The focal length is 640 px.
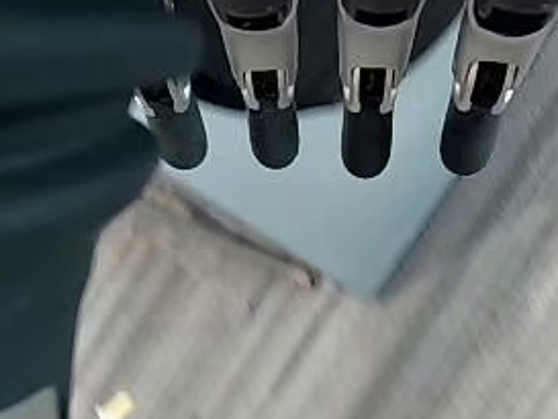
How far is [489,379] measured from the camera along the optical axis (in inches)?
23.82

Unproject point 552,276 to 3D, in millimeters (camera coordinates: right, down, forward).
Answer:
(266, 65, 612)

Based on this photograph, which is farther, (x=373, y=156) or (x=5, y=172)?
(x=373, y=156)

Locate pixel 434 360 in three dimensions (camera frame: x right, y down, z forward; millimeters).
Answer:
(160, 155, 644)

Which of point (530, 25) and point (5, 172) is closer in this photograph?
point (5, 172)

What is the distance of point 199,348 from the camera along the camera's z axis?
0.838m

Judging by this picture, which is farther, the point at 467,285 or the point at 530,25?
the point at 467,285

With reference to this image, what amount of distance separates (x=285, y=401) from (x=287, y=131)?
23.52 inches

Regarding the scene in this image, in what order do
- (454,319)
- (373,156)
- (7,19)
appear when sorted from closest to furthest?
1. (7,19)
2. (373,156)
3. (454,319)

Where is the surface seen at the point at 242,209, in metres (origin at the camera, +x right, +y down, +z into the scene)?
(-0.029, 0.001, 0.521)

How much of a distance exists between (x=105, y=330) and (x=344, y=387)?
428 mm

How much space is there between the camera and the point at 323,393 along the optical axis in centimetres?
70.1

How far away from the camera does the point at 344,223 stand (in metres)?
0.614

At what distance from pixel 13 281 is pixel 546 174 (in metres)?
0.669

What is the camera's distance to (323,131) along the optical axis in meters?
0.554

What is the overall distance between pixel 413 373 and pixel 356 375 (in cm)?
6.8

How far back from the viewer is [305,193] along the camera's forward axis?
0.564 m

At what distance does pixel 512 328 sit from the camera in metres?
0.614

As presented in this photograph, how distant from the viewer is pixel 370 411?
659 millimetres

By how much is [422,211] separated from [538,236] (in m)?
0.122

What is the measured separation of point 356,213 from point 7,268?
56.6 cm

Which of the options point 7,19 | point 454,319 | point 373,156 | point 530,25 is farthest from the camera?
point 454,319

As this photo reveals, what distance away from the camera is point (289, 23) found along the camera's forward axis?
147 mm
